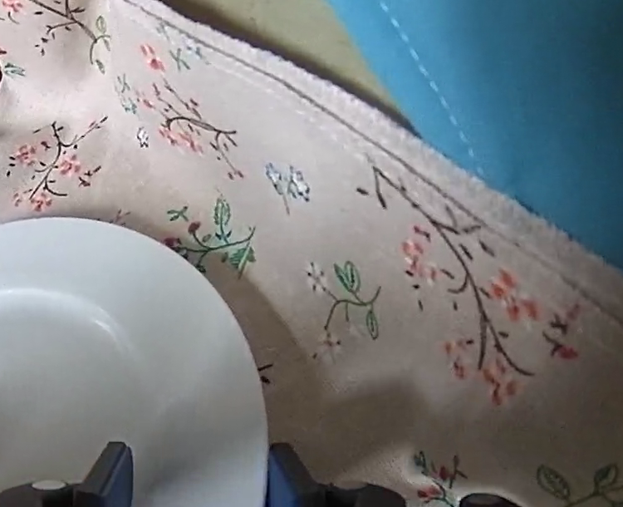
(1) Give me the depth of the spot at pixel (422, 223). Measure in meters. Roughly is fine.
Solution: That's 0.12 meters.
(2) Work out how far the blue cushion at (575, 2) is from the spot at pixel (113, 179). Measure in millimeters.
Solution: Straight line: 215 millimeters.
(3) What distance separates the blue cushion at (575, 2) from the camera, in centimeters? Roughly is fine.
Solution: The depth is 7 centimeters.
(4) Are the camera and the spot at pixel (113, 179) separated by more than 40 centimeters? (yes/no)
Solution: No.
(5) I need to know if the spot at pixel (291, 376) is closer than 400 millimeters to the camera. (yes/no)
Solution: Yes.
